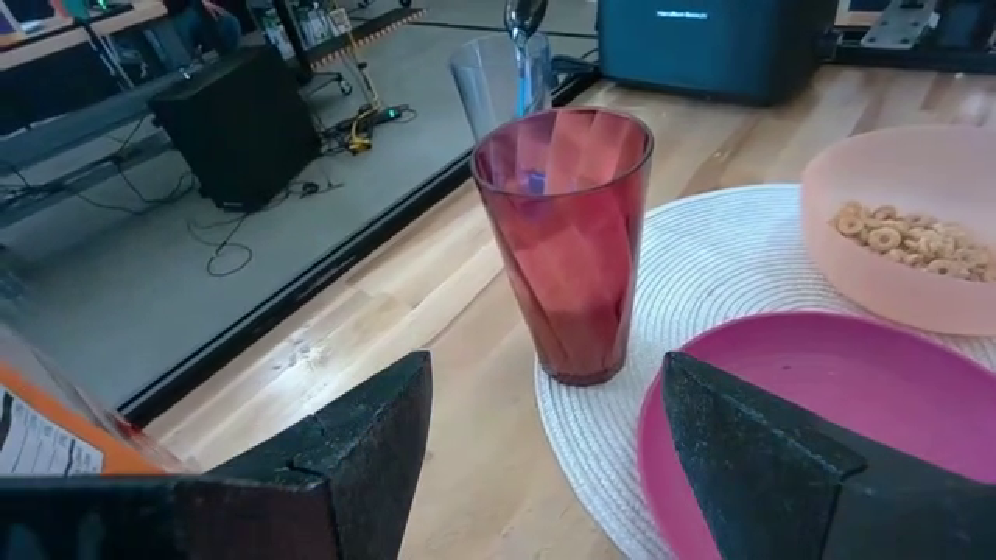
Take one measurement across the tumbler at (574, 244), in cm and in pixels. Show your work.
Real span ~ 7.4 cm
Edge pixels: (496, 234), (638, 253)
Span in the image = sqrt((638 - 496)**2 + (253 - 234)**2) = 143 px
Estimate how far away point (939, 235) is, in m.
0.330
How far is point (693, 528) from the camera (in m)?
0.242
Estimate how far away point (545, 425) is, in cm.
31.6
